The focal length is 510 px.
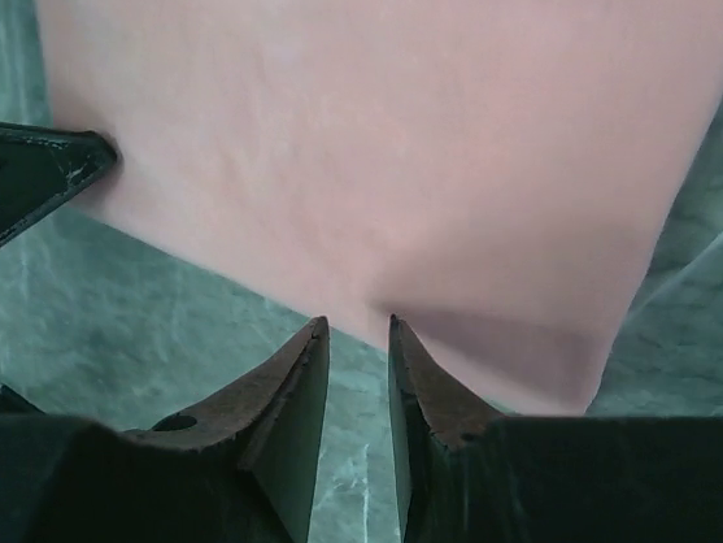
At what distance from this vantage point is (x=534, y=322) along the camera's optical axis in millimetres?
141

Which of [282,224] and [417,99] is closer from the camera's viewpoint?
[417,99]

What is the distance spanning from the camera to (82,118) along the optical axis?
22.3cm

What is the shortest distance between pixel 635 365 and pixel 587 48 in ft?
0.291

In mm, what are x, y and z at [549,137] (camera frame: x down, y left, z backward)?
(-32, -45, -121)

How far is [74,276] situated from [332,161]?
221 mm

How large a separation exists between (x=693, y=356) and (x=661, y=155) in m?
0.059

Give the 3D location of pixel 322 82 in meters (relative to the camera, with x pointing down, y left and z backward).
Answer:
(-0.056, 0.011, -0.150)

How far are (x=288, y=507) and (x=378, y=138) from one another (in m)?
0.098

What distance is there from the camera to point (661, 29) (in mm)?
104

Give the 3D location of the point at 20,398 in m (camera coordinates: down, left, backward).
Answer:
(0.107, 0.288, -0.435)

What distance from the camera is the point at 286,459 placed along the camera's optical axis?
9.1 centimetres

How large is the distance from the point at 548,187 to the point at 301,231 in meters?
0.083

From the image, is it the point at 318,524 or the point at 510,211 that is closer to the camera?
the point at 510,211

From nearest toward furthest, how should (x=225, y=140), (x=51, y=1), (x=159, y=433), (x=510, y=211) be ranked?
1. (x=159, y=433)
2. (x=510, y=211)
3. (x=225, y=140)
4. (x=51, y=1)

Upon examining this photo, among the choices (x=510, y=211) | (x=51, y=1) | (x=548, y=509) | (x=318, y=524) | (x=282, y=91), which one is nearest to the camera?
(x=548, y=509)

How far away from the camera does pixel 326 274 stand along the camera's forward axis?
0.573 feet

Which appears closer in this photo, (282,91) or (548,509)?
(548,509)

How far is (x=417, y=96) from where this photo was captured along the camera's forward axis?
0.441 feet

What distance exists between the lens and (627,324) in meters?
0.142

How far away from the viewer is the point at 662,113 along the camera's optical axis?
4.29 inches

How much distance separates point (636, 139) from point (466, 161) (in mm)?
40

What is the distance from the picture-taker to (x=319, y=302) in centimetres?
18.1
